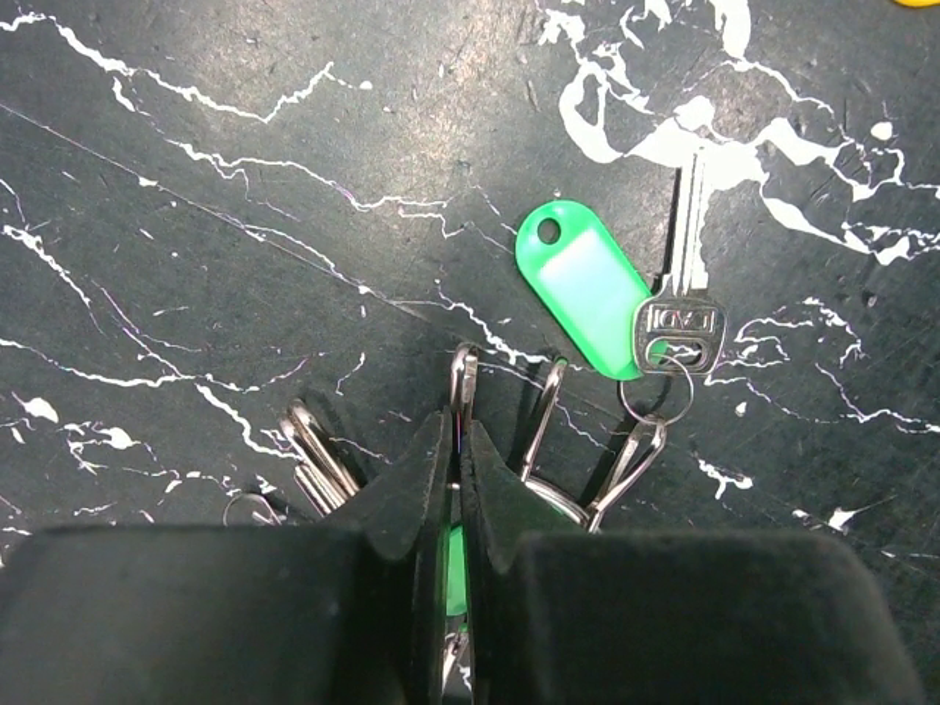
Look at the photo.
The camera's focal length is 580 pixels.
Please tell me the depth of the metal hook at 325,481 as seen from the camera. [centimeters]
about 15.4 cm
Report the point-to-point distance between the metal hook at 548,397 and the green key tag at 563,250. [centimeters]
about 3.7 cm
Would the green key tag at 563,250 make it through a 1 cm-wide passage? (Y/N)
N
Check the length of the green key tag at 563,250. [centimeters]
about 4.0 cm
